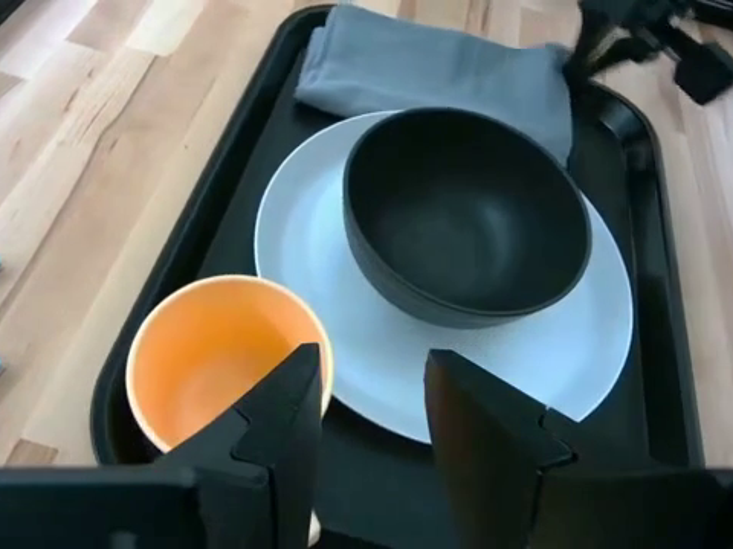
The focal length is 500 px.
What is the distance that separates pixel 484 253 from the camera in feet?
1.143

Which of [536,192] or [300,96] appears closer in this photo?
[536,192]

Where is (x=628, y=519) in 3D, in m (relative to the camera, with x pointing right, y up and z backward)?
(0.024, -0.022, -0.046)

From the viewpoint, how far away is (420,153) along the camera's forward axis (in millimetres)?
339

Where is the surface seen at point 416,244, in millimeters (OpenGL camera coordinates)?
(33, 20, -341)

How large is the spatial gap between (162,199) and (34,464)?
0.606ft

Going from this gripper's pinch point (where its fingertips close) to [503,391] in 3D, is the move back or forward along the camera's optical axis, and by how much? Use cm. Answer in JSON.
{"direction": "back", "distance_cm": 2.6}

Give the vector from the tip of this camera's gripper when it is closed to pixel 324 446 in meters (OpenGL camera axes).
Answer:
(-0.026, -0.078, -0.171)

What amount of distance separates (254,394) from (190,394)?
155mm

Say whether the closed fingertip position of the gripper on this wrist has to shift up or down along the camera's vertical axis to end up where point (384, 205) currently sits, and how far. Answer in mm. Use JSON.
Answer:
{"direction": "up", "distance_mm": 66}

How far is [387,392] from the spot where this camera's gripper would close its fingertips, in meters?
0.195

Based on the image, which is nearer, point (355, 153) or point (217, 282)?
point (217, 282)

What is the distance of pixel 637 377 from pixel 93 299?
0.363 meters

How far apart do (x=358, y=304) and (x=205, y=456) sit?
269mm

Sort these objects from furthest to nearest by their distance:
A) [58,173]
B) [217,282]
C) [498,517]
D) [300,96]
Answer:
[300,96], [58,173], [217,282], [498,517]

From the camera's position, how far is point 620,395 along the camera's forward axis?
33.8 centimetres

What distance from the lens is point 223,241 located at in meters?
0.334

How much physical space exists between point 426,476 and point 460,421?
22.2 cm

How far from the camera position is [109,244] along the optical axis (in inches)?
12.50

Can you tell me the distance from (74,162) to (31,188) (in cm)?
3.4

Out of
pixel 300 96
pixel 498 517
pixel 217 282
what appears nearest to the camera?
pixel 498 517

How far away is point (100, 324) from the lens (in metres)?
0.291

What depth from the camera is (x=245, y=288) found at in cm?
22.1

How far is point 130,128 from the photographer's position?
367 mm

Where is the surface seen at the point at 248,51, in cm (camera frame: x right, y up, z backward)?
(-10.6, 20.0, -43.6)

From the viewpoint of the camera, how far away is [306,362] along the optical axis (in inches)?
3.71

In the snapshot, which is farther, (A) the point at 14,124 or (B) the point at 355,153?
(A) the point at 14,124
